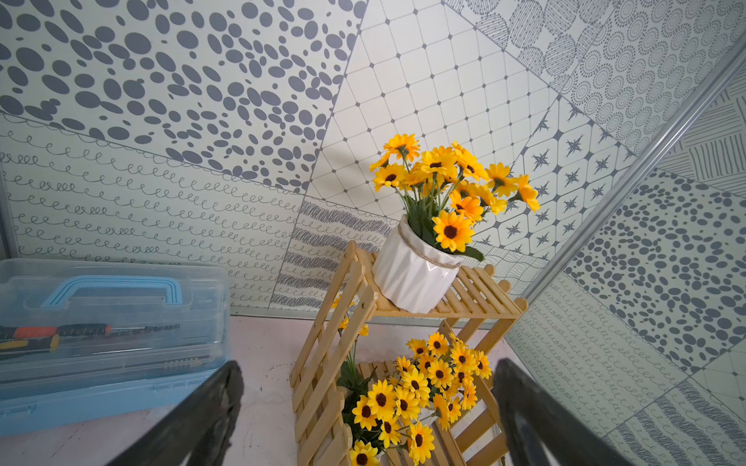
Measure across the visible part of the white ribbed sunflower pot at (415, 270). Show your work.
Actual size ≈ 8.5 cm
Edges: (382, 247), (446, 291)
Size in pixels = √((446 - 382)² + (291 - 247)²) = 78 px
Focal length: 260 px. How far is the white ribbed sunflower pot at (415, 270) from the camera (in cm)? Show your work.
Depth = focal length · actual size / size in pixels = 260 · 8.5 / 78 = 28.3 cm
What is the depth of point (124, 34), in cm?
30.6
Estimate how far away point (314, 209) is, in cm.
49.4
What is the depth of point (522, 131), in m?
0.541
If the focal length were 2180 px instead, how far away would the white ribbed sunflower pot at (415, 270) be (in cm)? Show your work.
Depth = focal length · actual size / size in pixels = 2180 · 8.5 / 78 = 237.6 cm
